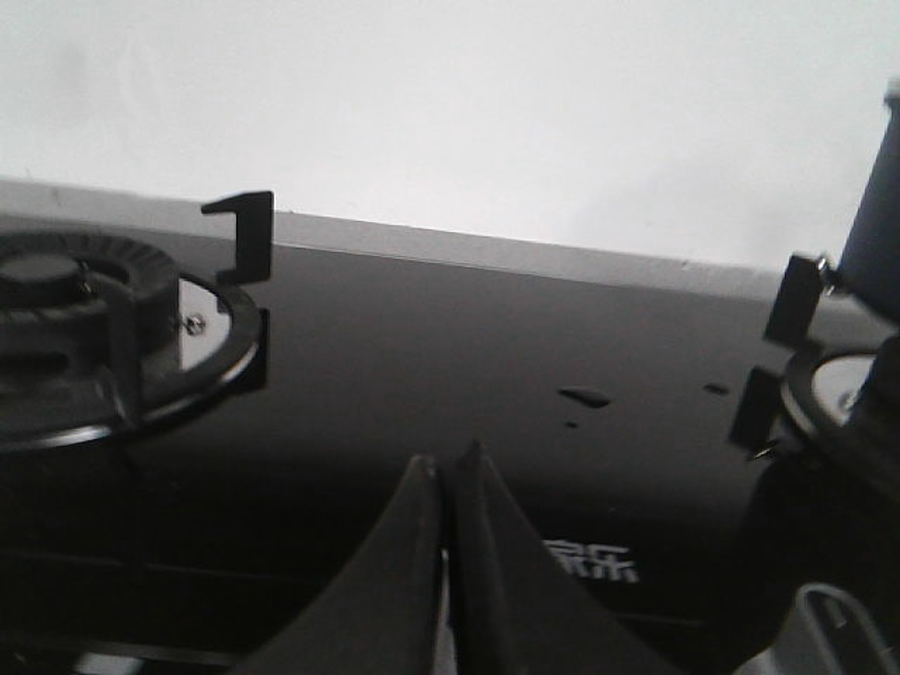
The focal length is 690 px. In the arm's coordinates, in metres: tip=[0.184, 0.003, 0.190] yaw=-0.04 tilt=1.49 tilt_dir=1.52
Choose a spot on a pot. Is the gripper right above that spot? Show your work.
Pot: at (879, 227)
Going straight down, the gripper lands: below the picture
Error right in the picture ≈ 0.178 m
Error up in the picture ≈ 0.182 m
Picture right, in the arm's axes = (cos(yaw), sin(yaw)) = (cos(-0.04), sin(-0.04)) = (0.999, -0.040)
Picture up, in the arm's axes = (-sin(yaw), cos(yaw)) = (0.040, 0.999)
Move = error right × picture right + error up × picture up = 0.178 × (0.999, -0.040) + 0.182 × (0.040, 0.999) = (0.185, 0.175) m
New position = tip + move = (0.184, 0.003) + (0.185, 0.175) = (0.369, 0.178) m
Length of the move = √(0.185² + 0.175²) = 0.255 m
Lined up (within 0.02 m)? 0.255 ≥ 0.02, so no
